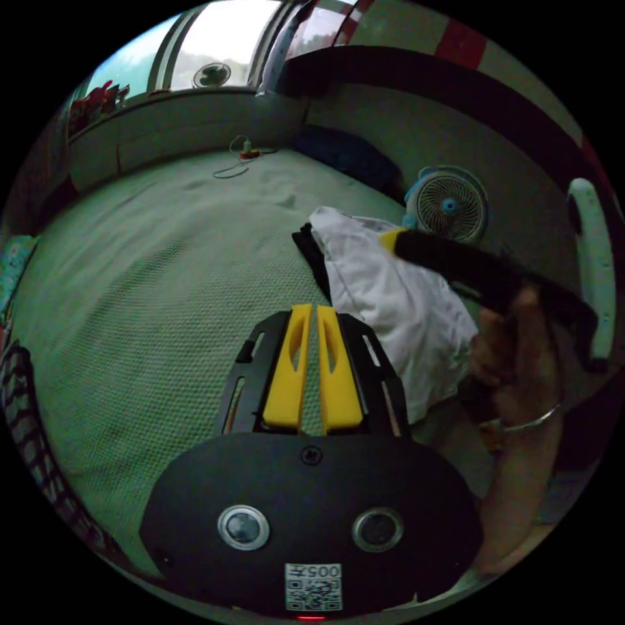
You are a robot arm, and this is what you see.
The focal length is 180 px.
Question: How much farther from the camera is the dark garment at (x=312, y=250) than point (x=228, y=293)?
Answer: Looks like 2.0 inches.

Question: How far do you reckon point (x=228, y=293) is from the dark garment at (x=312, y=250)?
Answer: I get 6.4 inches.

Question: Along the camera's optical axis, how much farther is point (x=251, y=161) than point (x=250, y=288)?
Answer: 14.8 inches more distance.

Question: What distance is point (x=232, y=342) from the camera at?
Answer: Depth: 9.1 inches.

